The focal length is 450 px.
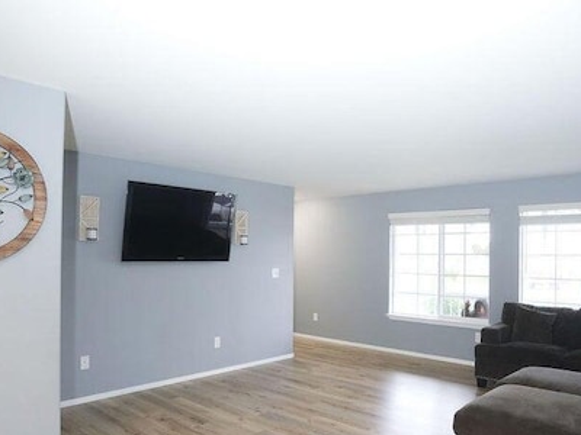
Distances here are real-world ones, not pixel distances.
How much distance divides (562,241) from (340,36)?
175 inches

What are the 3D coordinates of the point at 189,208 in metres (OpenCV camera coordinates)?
(-1.10, -0.09, 5.02)

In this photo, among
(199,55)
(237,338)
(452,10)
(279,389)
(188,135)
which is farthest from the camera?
(237,338)

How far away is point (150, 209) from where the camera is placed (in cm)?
470

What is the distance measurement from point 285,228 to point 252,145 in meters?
2.40

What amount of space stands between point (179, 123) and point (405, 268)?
14.0 feet

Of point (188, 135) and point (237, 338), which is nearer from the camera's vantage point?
point (188, 135)

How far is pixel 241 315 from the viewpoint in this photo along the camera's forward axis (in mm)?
5703

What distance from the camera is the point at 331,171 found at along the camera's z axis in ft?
17.3

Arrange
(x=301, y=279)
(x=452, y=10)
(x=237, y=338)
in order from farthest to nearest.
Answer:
(x=301, y=279) > (x=237, y=338) > (x=452, y=10)

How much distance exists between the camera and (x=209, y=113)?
3240 millimetres

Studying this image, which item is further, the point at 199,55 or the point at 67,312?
the point at 67,312

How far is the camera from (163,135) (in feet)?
12.6

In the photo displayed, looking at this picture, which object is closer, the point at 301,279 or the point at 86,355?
the point at 86,355

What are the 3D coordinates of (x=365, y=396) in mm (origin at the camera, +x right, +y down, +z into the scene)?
(761, 1823, 4440)

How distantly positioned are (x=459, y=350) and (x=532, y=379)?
251cm

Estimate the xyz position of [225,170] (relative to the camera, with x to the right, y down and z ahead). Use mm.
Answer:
(-732, -526, 5273)

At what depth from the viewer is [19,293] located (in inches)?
102

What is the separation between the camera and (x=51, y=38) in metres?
2.20

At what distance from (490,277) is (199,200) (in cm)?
374

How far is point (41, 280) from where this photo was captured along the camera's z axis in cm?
267

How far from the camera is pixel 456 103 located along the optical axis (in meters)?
2.90

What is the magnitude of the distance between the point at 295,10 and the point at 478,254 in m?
4.87
